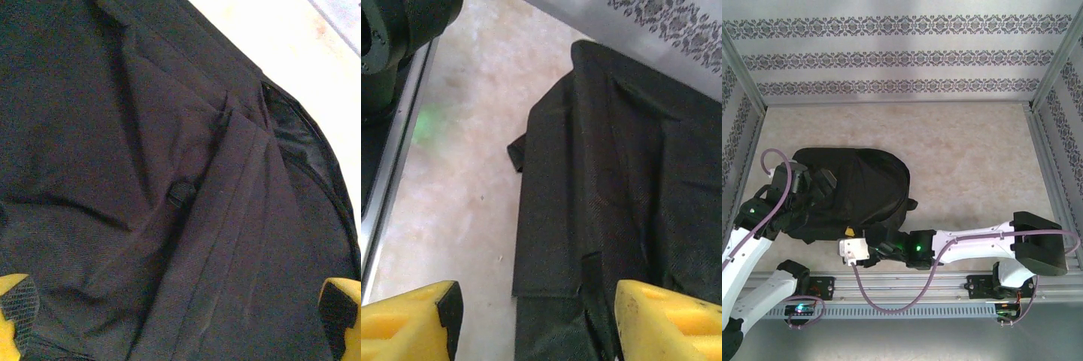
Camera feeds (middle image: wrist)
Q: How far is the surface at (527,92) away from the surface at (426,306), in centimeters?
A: 30.4 cm
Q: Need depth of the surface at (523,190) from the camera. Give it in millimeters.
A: 254 mm
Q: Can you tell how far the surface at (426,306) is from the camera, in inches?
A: 2.8 in
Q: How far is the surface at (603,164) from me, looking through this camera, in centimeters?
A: 18.4 cm
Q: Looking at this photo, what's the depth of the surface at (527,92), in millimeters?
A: 345 mm
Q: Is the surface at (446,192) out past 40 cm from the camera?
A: no
